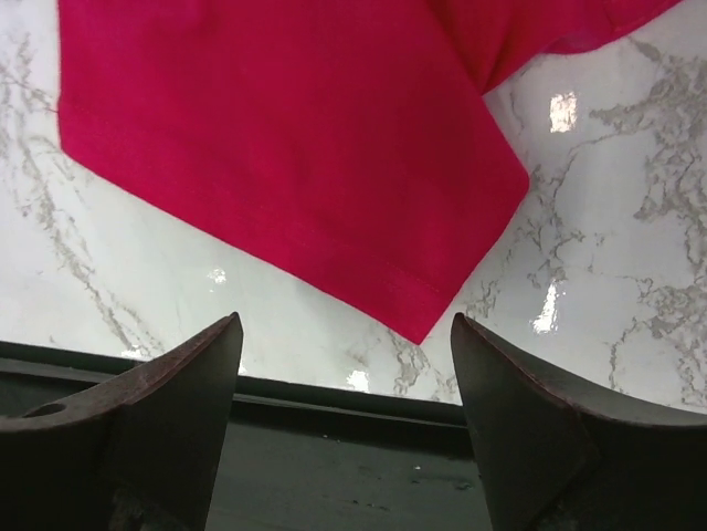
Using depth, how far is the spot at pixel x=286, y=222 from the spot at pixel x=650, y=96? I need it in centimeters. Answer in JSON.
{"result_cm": 12.1}

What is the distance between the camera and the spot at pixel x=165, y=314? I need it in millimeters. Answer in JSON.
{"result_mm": 204}

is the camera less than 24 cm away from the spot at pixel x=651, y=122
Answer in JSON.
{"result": true}

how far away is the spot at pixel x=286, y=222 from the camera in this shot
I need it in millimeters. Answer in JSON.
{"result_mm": 165}

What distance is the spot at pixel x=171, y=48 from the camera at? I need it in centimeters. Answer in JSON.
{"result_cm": 15.1}

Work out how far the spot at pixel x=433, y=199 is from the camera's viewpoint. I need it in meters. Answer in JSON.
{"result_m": 0.145}

